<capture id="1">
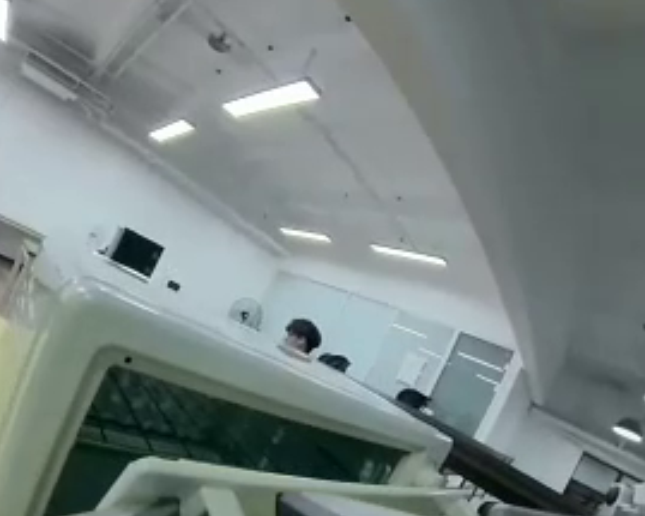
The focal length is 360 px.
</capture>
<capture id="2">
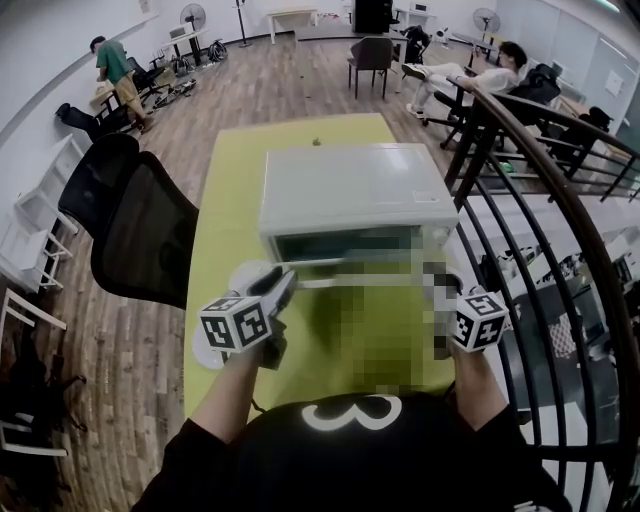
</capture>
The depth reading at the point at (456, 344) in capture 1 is 5.39 m.
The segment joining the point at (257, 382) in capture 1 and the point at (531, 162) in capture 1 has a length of 2.20 m.
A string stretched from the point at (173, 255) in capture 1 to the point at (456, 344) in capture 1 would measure 4.62 m.
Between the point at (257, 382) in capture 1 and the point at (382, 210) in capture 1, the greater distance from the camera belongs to the point at (382, 210) in capture 1.
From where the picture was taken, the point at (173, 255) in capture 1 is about 5.49 m away.
